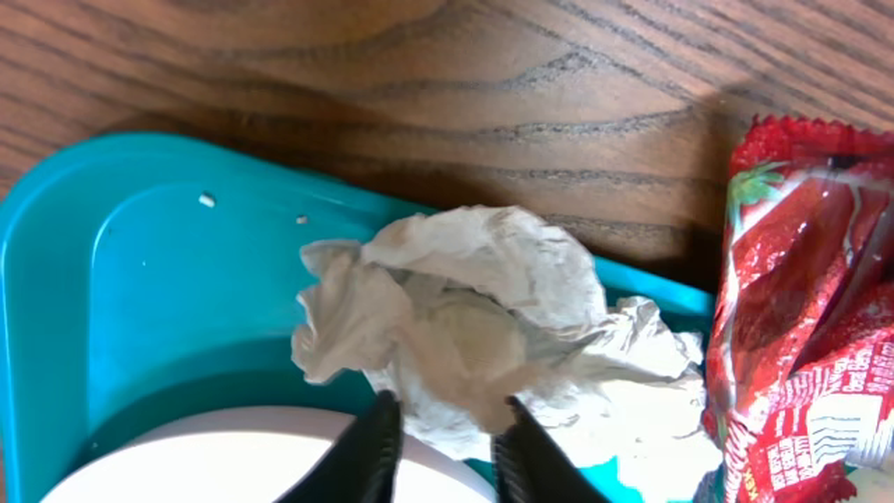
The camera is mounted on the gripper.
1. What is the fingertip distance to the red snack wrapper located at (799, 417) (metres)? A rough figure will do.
0.10 metres
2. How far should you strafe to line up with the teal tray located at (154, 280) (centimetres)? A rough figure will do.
8 centimetres left
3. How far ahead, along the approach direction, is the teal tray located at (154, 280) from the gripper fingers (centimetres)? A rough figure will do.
4 centimetres
